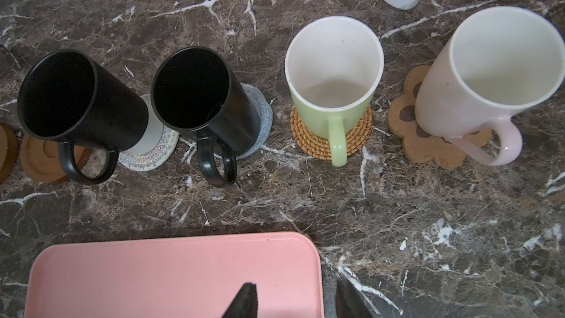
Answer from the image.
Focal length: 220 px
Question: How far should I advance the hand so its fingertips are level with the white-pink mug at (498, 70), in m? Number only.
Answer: 0.164

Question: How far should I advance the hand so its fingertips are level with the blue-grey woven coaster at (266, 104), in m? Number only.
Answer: 0.240

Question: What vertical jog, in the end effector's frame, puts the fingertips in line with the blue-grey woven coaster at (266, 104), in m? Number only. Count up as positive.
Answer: 0.030

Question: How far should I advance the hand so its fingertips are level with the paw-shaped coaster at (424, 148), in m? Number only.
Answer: 0.185

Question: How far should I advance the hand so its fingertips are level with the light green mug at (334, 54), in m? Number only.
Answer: 0.183

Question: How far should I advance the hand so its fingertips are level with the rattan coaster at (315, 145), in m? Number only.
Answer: 0.202

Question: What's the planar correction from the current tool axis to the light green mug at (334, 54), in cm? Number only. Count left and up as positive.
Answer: (-3.7, 8.8)

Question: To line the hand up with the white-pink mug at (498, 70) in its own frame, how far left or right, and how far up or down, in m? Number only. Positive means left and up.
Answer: (-0.191, 0.075)

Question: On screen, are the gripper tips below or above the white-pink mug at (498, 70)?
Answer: below

